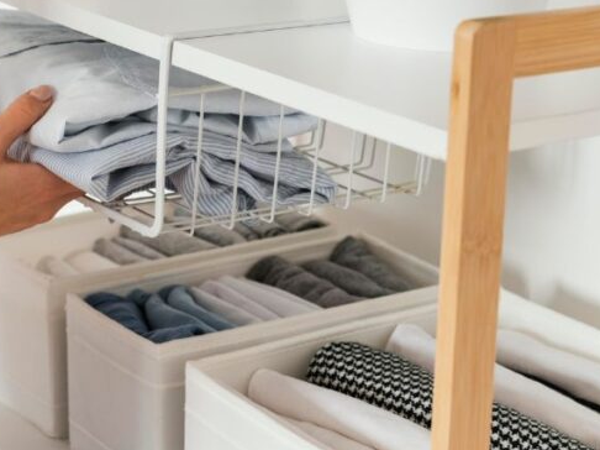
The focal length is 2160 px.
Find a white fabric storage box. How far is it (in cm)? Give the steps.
Position in the image: (153, 375)
Edge pixels: (70, 433), (384, 242)
Apparent span = √((384 - 70)² + (433 - 242)²) = 368 px
Physical span ≈ 23.8 cm
Depth = focal length · physical span / apparent span = 2160 · 23.8 / 368 = 139.7 cm
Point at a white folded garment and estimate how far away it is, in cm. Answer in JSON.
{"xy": [537, 399], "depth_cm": 130.9}
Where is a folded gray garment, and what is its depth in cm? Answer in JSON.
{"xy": [142, 156], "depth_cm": 127.9}
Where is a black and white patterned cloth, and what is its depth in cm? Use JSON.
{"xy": [411, 402], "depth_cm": 129.5}
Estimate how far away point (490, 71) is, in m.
1.023
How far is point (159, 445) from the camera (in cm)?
137.4
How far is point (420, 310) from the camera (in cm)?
142.3
